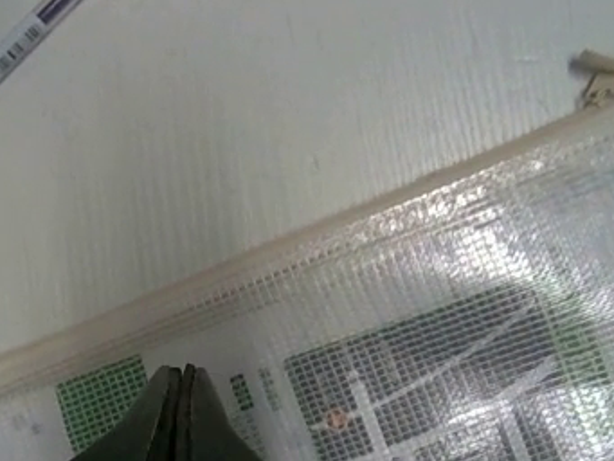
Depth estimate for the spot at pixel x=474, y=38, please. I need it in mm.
about 270 millimeters
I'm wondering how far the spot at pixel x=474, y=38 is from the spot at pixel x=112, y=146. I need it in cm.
about 14.0 centimeters
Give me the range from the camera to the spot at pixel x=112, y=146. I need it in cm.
about 27.5 centimeters
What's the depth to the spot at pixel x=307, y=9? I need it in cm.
about 27.5 centimeters
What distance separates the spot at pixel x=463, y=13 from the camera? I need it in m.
about 0.271 meters
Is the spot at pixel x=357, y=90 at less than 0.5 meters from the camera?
yes
